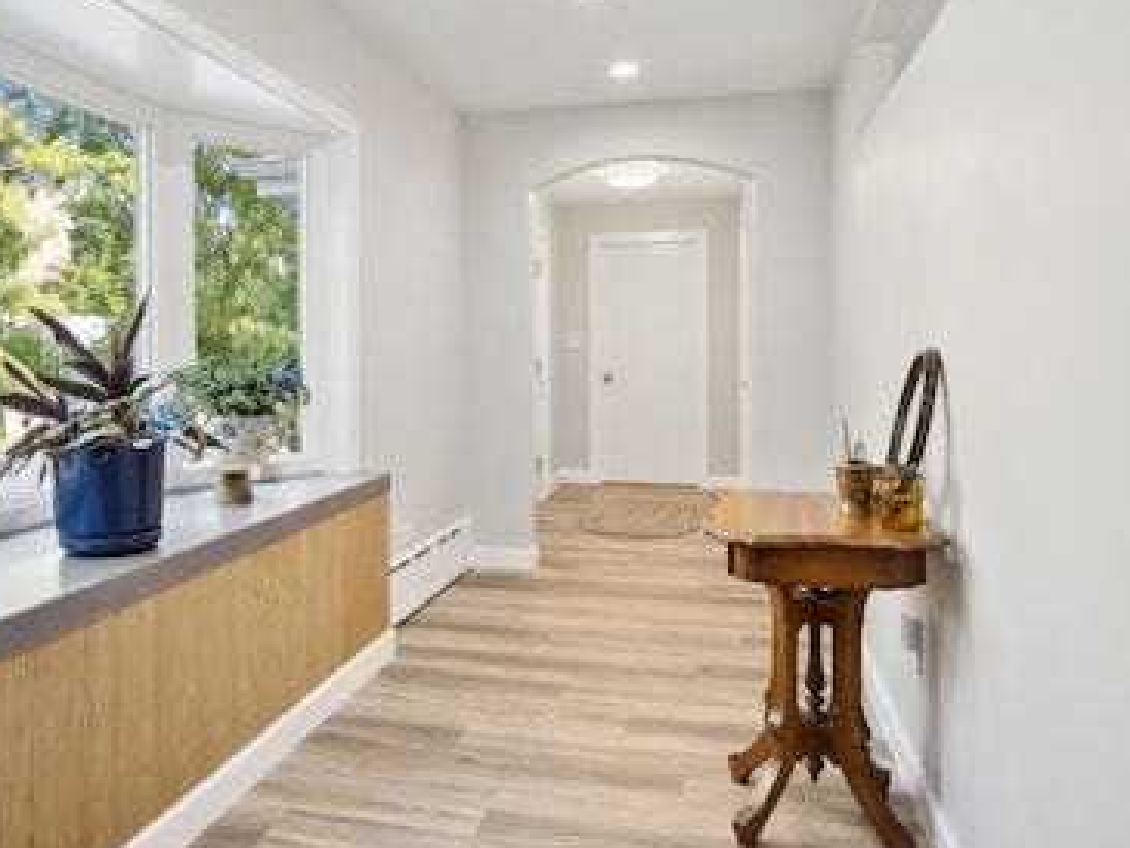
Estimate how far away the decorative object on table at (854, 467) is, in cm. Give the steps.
Edges: (850, 426), (842, 511)
Physical span ≈ 20.9 cm
Span in pixels = √((850 − 842)² + (511 − 426)²) = 85 px
Focal length ≈ 930 px
Distance = focal length × physical span ÷ span in pixels = 930 × 20.9 ÷ 85 = 228.7 cm
